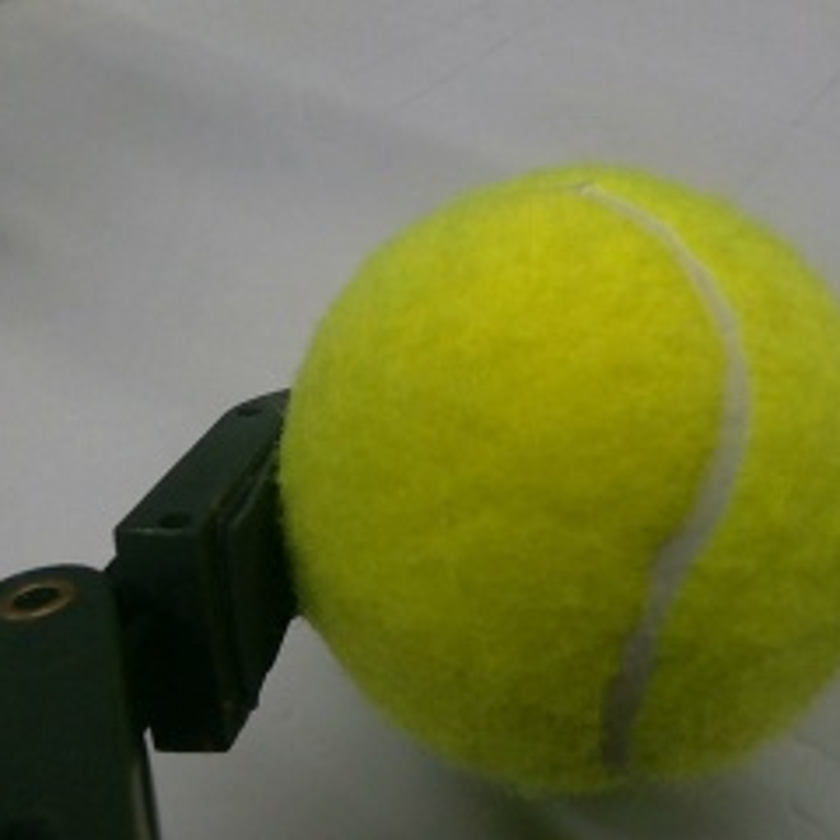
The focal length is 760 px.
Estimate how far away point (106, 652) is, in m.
0.058
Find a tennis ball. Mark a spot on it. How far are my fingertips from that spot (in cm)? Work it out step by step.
Where the fingertips would meet: at (562, 463), depth ≈ 11.2 cm
Tennis ball: at (589, 456), depth ≈ 5.2 cm
Ahead = object depth - fingertip depth = 5.2 - 11.2 = -6.0 cm
Right of the fingertips ≈ -0.3 cm
Down from the fingertips ≈ -0.4 cm
Distance = √(ahead² + right² + down²) = √((-6.0)² + (-0.3)² + (-0.4)²) = 6.0 cm
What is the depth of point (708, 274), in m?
0.056
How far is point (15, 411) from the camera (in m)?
0.171
